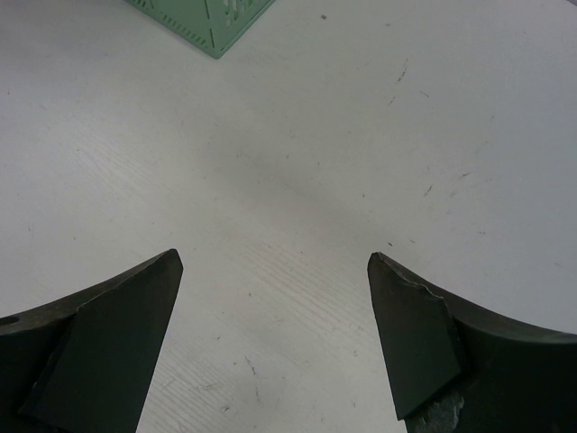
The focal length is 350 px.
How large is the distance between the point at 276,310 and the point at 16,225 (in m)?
0.241

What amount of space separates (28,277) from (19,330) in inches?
11.25

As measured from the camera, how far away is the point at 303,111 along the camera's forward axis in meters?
0.360

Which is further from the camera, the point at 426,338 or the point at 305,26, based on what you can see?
the point at 305,26

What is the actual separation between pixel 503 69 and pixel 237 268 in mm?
366

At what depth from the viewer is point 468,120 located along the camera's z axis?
37.0cm

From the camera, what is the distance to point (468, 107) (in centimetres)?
37.4

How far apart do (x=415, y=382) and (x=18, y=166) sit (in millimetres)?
376

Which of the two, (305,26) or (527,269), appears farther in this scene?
(305,26)

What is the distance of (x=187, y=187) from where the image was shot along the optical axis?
328 millimetres

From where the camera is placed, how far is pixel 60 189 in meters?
0.319

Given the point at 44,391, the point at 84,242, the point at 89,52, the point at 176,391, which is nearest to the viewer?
the point at 44,391

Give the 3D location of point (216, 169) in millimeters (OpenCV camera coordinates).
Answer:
(-68, -50, 335)

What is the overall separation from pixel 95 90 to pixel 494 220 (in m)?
0.415

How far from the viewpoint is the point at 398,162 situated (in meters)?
0.350

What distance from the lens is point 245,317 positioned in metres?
0.298

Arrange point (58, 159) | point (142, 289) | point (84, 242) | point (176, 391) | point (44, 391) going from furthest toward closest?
point (58, 159)
point (84, 242)
point (176, 391)
point (142, 289)
point (44, 391)

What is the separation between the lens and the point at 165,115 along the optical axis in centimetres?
34.8

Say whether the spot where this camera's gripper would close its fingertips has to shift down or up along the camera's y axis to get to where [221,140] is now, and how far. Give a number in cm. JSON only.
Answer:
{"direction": "up", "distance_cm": 9.6}

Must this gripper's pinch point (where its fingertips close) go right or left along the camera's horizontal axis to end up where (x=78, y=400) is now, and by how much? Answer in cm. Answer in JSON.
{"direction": "left", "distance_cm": 4.1}

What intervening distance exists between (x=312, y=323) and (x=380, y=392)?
0.078 meters

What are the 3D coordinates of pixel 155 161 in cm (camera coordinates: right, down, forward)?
(-12.6, -5.7, 33.3)

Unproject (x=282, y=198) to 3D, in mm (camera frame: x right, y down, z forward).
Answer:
(-6, -21, 331)

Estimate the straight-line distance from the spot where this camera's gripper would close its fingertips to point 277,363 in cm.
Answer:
17.1

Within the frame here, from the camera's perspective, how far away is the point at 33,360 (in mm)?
64

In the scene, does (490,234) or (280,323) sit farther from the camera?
(490,234)

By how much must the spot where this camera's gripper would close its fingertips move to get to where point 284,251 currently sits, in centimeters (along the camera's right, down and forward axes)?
(0.2, 1.0, 16.7)
